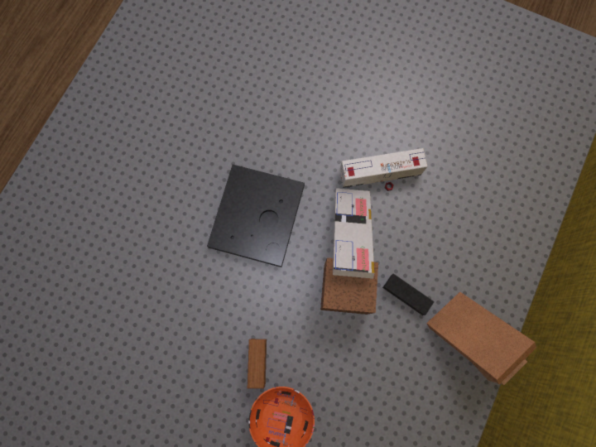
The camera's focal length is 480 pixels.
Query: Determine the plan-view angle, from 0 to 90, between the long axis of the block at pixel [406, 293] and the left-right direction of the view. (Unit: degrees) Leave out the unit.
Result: 35
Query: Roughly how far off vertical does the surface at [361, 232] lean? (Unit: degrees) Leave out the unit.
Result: 54
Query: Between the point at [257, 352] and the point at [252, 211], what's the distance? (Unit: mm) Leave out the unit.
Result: 216
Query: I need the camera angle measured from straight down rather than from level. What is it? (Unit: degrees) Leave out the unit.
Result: 12
